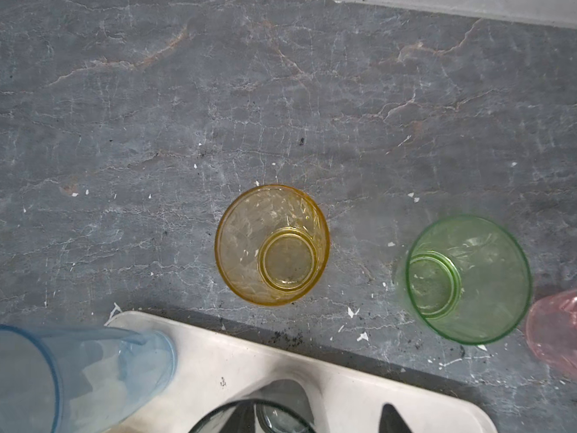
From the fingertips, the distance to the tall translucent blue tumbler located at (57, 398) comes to 14cm.
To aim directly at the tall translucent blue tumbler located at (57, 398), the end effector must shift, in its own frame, down.
